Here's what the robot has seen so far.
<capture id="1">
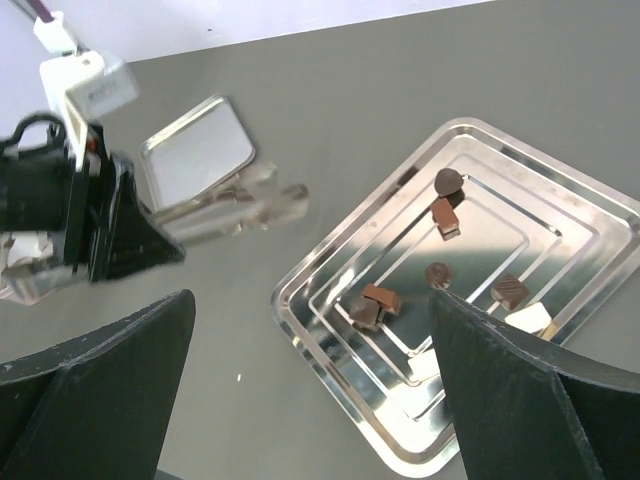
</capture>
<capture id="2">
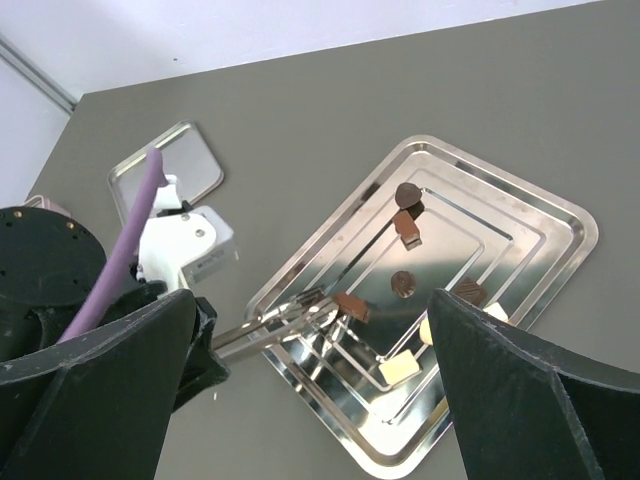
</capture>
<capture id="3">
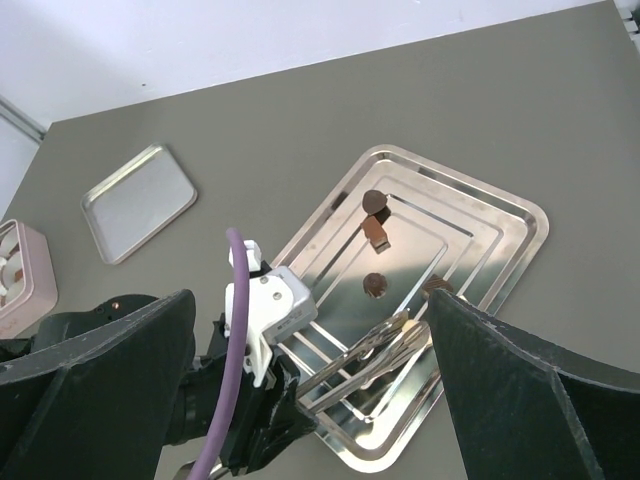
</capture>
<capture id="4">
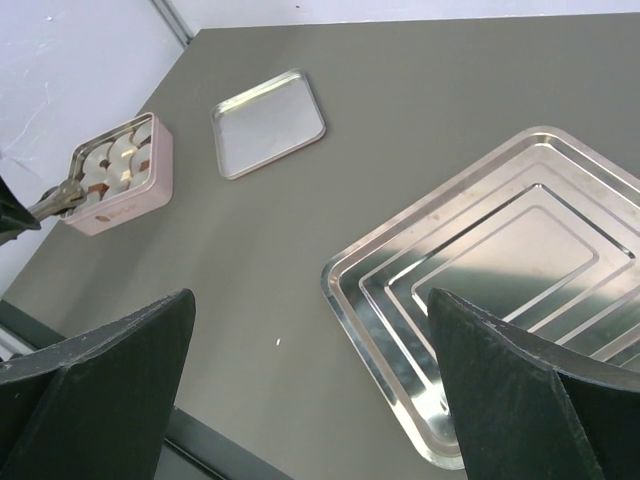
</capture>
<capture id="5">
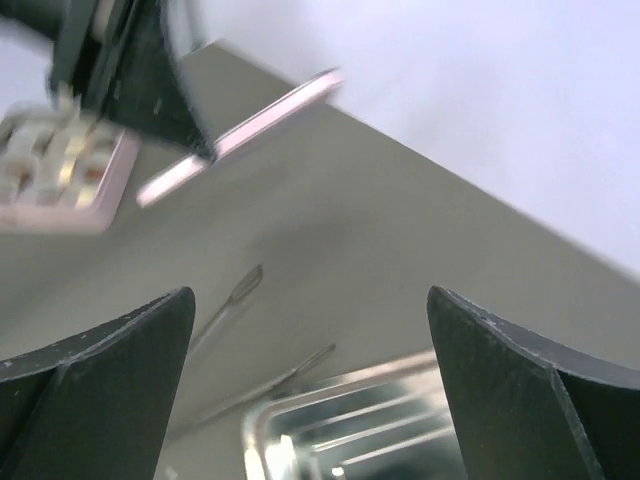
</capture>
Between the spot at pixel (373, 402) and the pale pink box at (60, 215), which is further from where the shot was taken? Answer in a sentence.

Of the pale pink box at (60, 215) and the spot at pixel (373, 402), the more remote from the camera is the pale pink box at (60, 215).

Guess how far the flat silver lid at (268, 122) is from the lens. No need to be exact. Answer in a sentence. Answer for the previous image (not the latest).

The flat silver lid at (268, 122) sits 67cm from the camera.

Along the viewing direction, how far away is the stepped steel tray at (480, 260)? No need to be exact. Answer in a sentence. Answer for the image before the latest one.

The range from the camera to the stepped steel tray at (480, 260) is 43cm.

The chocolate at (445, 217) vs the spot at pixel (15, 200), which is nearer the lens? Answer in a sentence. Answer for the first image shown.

Of the chocolate at (445, 217) and the spot at pixel (15, 200), the camera is closer to the spot at pixel (15, 200).

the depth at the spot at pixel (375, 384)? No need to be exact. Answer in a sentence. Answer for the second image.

The spot at pixel (375, 384) has a depth from the camera of 41cm.

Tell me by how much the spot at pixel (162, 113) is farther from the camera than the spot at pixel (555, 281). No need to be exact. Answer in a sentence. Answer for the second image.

Behind the spot at pixel (555, 281), at a greater camera distance, sits the spot at pixel (162, 113), by 36cm.

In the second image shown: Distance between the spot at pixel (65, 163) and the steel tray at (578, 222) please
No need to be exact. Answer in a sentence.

The distance of the spot at pixel (65, 163) from the steel tray at (578, 222) is about 89cm.

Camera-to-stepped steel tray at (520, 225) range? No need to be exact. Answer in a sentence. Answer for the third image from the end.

From where the picture was taken, the stepped steel tray at (520, 225) is about 45cm away.

